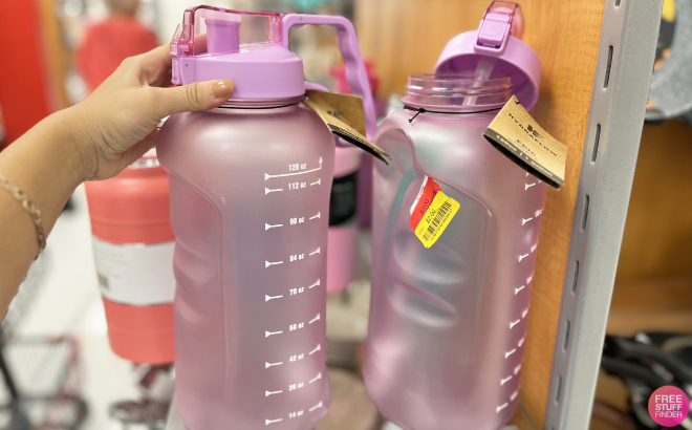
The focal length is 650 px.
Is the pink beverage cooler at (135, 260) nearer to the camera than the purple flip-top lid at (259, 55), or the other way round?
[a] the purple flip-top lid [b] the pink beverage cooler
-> a
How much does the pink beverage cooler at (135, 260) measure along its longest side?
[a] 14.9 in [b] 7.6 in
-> b
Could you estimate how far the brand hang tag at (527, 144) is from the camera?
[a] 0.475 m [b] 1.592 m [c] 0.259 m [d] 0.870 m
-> a
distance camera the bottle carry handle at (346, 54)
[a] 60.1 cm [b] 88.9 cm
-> a
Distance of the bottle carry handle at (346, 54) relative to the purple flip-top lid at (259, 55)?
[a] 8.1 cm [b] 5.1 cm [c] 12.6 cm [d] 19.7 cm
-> c
